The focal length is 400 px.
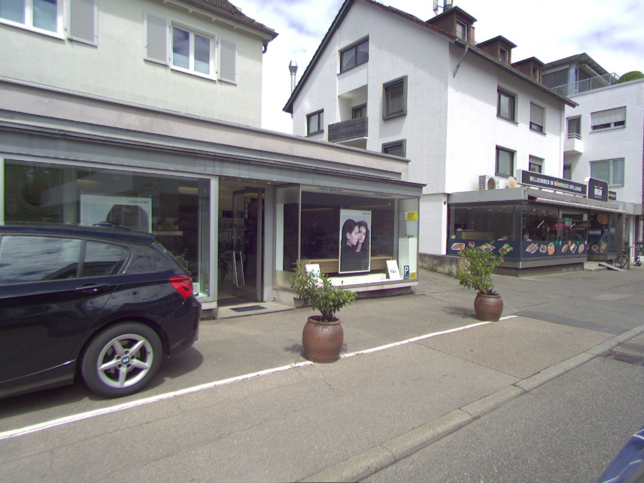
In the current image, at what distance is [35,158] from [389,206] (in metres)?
7.41

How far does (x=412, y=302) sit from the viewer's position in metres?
8.12

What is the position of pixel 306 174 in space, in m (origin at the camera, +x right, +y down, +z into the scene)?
(-0.27, -1.15, 7.17)

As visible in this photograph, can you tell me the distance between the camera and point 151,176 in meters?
5.50

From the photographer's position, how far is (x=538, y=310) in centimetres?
782

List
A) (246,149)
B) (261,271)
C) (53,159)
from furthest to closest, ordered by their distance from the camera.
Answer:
1. (261,271)
2. (246,149)
3. (53,159)

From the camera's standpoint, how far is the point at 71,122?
555cm

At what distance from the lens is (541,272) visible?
49.7 feet

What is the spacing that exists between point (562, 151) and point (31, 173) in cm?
2481

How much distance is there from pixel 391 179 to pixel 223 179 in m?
3.51

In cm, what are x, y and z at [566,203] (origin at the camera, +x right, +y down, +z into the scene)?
(982, -149, 1596)

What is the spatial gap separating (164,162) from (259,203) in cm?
235

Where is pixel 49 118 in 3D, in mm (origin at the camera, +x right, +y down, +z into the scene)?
(-3661, -1586, 5386)

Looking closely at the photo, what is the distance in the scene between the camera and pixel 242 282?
10.0 meters

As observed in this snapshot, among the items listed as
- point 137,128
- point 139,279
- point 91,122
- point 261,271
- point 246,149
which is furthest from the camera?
point 261,271

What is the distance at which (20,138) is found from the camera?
182 inches

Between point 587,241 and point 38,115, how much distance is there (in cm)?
1998

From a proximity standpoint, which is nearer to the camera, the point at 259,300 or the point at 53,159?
the point at 53,159

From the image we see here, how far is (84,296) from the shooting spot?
3.21 m

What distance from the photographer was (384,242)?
405 inches

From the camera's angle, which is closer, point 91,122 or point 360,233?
point 91,122

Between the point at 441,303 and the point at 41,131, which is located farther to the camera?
the point at 441,303

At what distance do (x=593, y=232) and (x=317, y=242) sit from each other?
1661 centimetres
